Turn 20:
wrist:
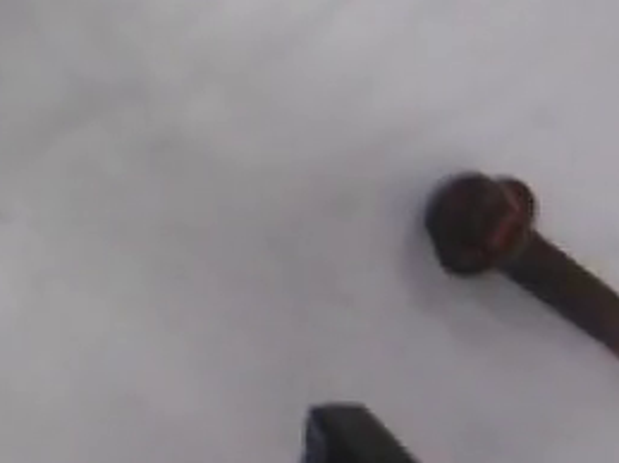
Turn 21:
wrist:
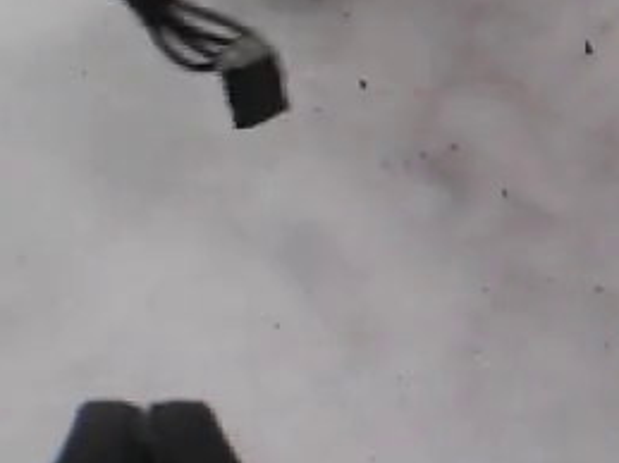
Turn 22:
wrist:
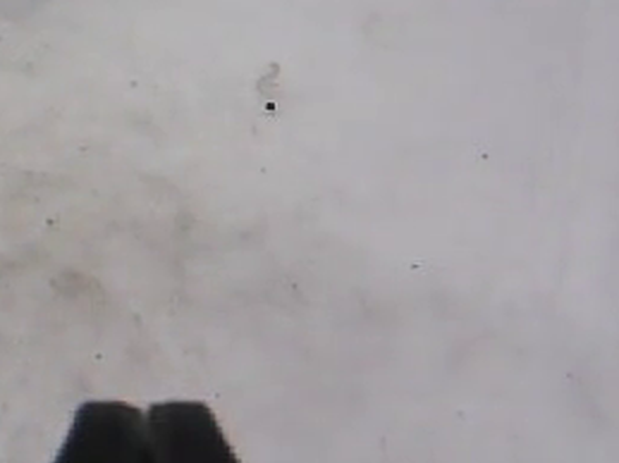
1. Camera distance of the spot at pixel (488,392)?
31.4 centimeters
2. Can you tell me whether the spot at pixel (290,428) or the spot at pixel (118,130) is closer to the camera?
The spot at pixel (290,428)
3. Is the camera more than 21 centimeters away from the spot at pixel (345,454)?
Yes
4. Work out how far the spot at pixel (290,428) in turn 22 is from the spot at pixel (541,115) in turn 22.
16.9 centimeters
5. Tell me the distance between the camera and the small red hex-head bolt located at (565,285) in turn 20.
23.3 centimeters
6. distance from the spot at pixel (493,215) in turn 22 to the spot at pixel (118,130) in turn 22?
12.0 centimeters
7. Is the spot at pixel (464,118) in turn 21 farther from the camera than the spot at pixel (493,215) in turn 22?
No
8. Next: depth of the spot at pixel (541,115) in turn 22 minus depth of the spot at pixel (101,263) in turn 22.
8.7 centimeters
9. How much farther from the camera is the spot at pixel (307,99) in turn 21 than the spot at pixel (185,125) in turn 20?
4.7 centimeters
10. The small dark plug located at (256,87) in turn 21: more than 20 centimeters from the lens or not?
Yes
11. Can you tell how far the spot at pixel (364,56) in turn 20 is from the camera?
21.5 centimeters
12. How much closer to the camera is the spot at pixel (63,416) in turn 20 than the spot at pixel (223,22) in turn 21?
5.3 centimeters
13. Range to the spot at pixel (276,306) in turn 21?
23.0 centimeters
